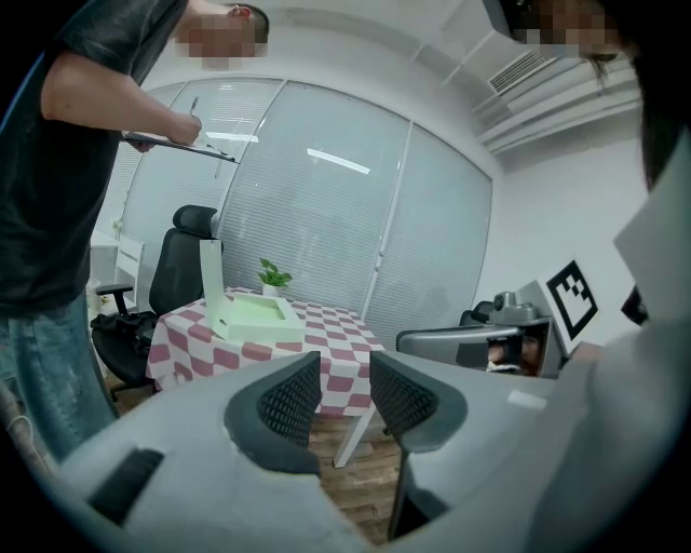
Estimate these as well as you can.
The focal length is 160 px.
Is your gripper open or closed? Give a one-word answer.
Open
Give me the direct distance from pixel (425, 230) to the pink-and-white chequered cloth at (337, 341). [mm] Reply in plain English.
It comes to 1058 millimetres.
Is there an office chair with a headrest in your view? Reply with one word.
Yes
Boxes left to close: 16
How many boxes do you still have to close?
I still have 16 boxes to close.
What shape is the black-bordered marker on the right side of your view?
The black-bordered marker is square.
